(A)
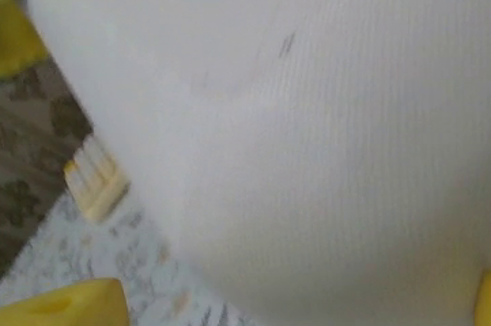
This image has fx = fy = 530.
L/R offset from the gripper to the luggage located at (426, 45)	Right: 20 millimetres.
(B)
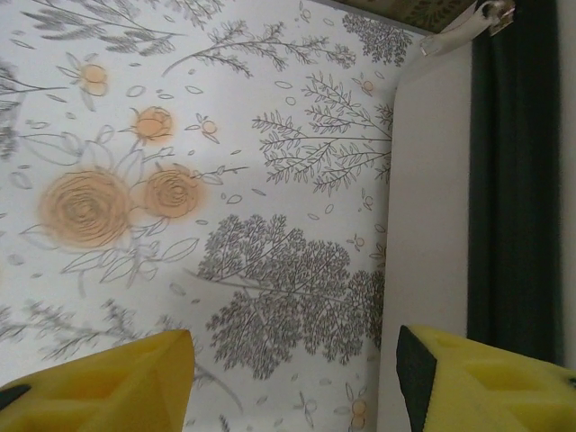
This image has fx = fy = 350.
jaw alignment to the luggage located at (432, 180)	Right: 68 millimetres and up: 13 millimetres.
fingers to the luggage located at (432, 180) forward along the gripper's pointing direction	94 millimetres.
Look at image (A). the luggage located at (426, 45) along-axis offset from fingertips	10 millimetres.
